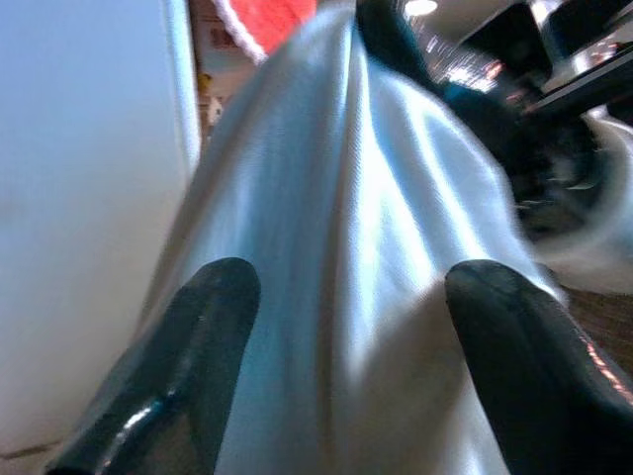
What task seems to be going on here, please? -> Handling a piece of shiny fabric
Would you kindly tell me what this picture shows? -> A close, slightly blurry view shows two dark gripper fingers in front of draped, shiny silvery-grey fabric, with a pale panel on the left, a bit of red with white trim at the top, and dark equipment on the right.
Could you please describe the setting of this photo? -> It looks like a cluttered indoor space with a plain pale panel on the left and a ceiling light overhead.
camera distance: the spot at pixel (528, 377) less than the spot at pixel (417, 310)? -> Yes.
